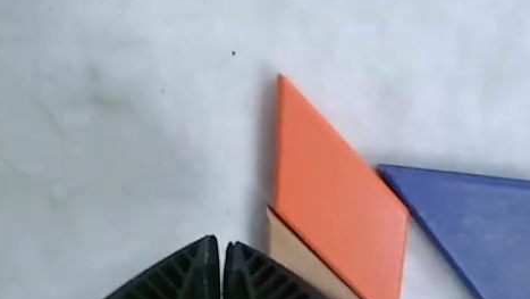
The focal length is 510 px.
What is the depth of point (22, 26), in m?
0.129
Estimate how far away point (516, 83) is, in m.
0.128
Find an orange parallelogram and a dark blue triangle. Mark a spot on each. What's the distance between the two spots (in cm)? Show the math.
Orange parallelogram: at (339, 196), depth ≈ 13.0 cm
Dark blue triangle: at (486, 234), depth ≈ 13.2 cm
Difference across the image ≈ 3.9 cm
Depth difference = 13.2 − 13.0 = 0.2 cm
Straight-line distance = √(difference across the image² + depth difference²) = √(3.9² + 0.2²) = 3.9 cm
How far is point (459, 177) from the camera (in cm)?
12.8
